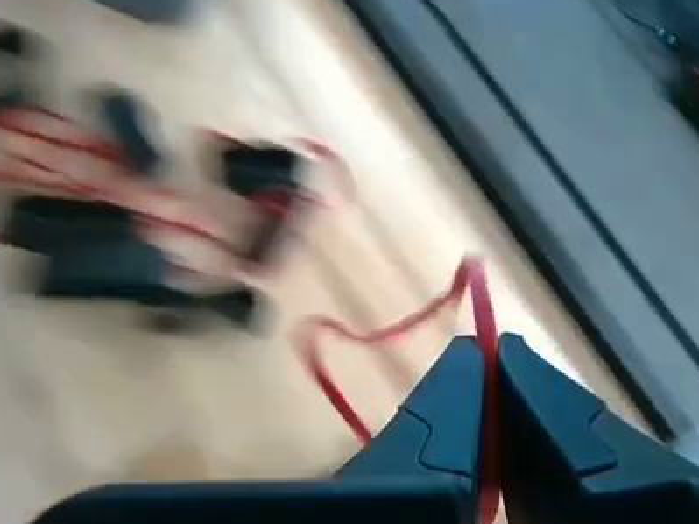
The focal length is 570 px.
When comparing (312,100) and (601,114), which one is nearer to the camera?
(312,100)

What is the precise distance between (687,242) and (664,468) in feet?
7.369

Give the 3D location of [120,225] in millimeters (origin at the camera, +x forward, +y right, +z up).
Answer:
(274, -101, 17)

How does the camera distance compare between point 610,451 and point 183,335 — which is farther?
point 183,335

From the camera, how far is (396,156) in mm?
383

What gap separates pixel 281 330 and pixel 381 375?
5.7 centimetres

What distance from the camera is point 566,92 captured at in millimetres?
2121

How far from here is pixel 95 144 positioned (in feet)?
1.011

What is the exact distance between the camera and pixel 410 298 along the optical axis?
13.02 inches

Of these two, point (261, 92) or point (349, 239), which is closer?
point (349, 239)

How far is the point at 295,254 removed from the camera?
319mm

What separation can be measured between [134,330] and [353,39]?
0.268 m

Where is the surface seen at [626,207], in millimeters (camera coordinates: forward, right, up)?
(1906, 986, 194)

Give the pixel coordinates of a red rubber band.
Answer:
(484, 312)

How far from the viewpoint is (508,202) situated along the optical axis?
0.383 meters

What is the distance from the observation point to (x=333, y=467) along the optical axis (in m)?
0.270

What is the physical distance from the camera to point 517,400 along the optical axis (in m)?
0.076

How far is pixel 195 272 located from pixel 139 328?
0.123 ft
